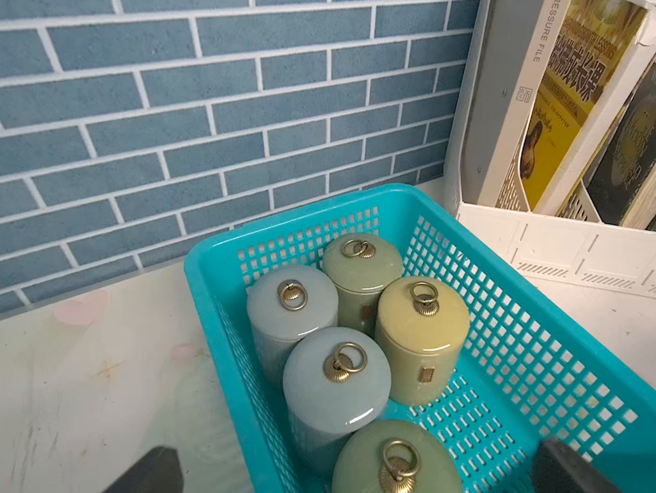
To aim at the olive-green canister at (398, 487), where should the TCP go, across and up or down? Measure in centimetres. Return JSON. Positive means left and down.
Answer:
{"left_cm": -2.5, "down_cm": 13.2}
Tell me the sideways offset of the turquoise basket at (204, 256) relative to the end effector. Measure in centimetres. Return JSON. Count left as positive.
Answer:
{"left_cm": 13.9}
